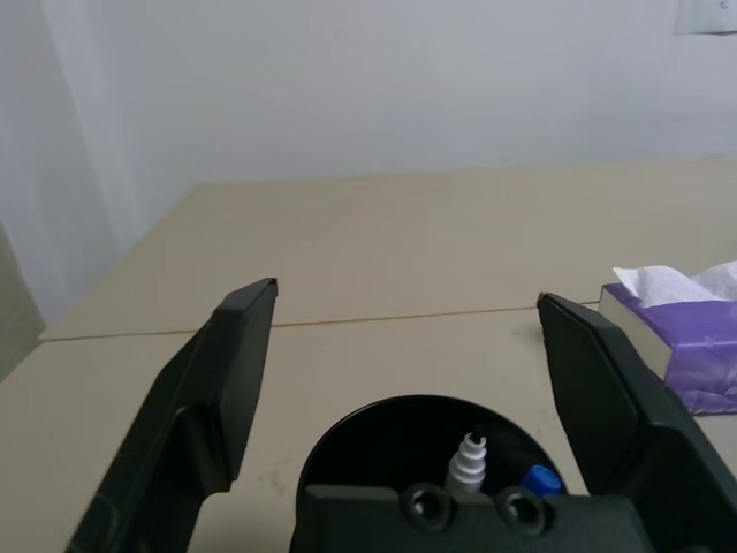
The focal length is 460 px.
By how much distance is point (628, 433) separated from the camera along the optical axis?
8.0cm

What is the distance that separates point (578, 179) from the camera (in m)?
0.854

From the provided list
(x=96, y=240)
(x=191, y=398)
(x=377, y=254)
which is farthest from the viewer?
(x=96, y=240)

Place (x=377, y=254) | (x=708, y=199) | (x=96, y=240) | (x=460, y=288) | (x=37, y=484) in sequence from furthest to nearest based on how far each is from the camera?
(x=96, y=240), (x=708, y=199), (x=377, y=254), (x=460, y=288), (x=37, y=484)

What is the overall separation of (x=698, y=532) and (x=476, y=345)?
13.34 inches

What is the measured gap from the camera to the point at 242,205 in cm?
82.1

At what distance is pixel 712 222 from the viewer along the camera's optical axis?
624mm

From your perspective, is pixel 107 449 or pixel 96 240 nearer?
pixel 107 449

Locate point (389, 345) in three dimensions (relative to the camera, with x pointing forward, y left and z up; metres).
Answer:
(0.412, -0.019, -0.059)

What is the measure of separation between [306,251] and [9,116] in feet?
2.035

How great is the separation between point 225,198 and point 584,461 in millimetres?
865

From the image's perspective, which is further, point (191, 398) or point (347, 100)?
point (347, 100)

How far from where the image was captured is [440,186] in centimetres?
86.5

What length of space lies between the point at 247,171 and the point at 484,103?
52.9 centimetres

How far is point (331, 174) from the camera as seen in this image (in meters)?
0.989

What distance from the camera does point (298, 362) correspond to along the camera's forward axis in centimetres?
39.7

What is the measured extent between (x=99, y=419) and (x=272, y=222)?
1.429 ft

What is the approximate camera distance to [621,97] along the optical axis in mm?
986

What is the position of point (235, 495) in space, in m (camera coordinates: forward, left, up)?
(0.280, 0.082, -0.134)

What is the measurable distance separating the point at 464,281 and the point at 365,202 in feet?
1.118

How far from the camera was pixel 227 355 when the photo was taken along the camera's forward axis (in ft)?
0.274

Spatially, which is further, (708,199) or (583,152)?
(583,152)

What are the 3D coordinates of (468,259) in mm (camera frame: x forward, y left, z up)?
(561, -123, 24)
